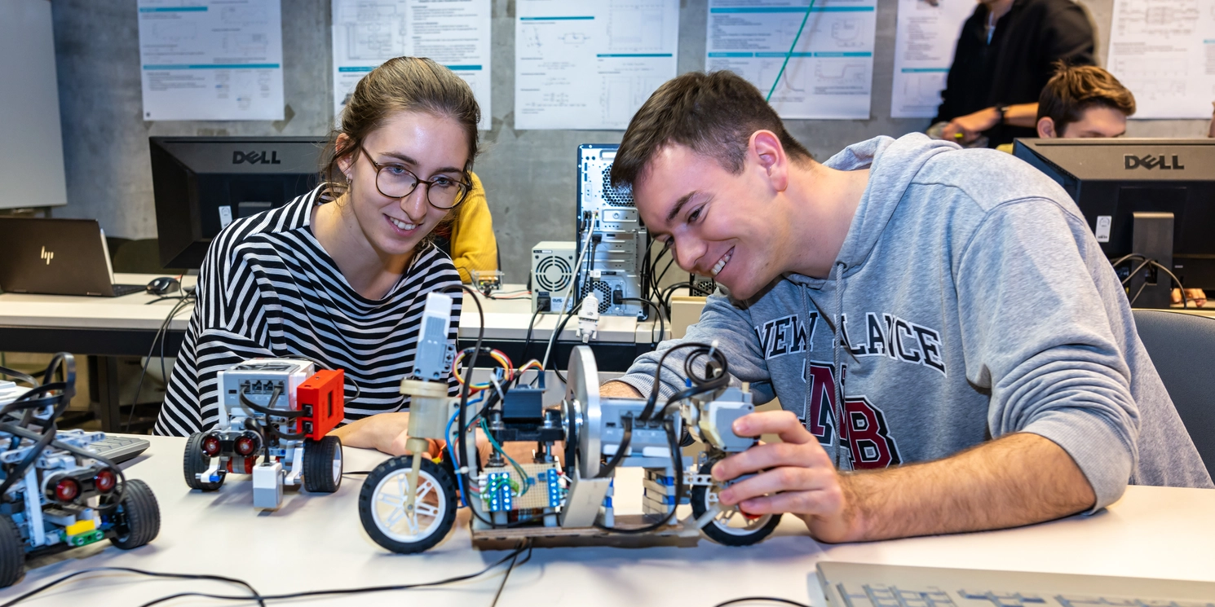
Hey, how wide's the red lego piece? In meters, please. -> approx. 0.050 m
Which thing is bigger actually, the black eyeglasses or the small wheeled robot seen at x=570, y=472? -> the small wheeled robot
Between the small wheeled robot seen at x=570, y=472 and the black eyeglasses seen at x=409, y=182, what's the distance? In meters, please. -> approx. 0.537 m
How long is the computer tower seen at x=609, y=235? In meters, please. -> approx. 0.344 m
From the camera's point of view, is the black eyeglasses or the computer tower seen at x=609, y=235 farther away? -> the computer tower
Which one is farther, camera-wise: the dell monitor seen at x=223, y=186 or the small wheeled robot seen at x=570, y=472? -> the dell monitor
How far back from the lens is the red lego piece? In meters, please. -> approx. 0.853 m
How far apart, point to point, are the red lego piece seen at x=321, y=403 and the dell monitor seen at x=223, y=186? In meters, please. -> approx. 1.091 m
